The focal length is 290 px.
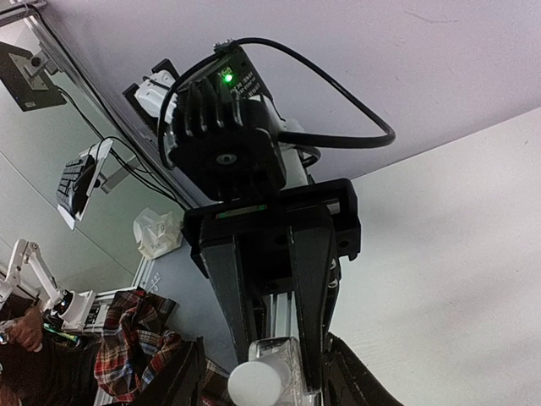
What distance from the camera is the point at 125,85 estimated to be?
1.845 ft

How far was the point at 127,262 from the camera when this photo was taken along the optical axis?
5.377 ft

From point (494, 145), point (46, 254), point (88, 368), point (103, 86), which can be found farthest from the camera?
point (46, 254)

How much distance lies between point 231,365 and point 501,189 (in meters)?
0.584

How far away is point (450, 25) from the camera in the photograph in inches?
16.12

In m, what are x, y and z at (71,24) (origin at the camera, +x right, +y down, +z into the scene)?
(-0.425, -0.395, 0.458)

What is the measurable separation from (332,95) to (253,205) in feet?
1.524

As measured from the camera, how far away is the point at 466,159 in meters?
0.498

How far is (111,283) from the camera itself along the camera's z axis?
1809 millimetres

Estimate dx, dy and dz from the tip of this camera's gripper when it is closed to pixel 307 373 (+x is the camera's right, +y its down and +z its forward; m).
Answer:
(0.016, 0.021, 0.016)

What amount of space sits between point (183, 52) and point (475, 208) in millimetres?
622

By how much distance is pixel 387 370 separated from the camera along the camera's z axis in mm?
337

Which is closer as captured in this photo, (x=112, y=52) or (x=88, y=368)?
(x=112, y=52)

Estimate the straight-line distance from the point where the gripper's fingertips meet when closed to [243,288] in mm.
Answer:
45

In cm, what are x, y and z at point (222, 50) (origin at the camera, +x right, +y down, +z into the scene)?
(-2.9, -10.6, 18.1)

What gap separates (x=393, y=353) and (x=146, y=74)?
0.683m

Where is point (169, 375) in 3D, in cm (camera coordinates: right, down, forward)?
(-2.6, 4.8, 6.8)

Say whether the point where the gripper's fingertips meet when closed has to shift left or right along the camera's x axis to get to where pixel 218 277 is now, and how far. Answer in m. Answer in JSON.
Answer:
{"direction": "left", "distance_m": 0.025}

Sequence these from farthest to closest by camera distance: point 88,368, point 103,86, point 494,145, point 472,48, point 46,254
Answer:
point 46,254, point 88,368, point 103,86, point 494,145, point 472,48

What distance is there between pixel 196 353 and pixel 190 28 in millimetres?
562

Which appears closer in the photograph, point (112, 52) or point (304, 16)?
point (304, 16)

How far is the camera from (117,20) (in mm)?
463

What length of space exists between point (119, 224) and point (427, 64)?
153.7 centimetres

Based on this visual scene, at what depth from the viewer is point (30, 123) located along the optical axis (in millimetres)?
1089

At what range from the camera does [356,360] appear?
0.075 metres

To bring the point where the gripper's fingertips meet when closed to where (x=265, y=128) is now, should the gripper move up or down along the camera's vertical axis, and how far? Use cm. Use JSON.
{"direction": "up", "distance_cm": 7.4}
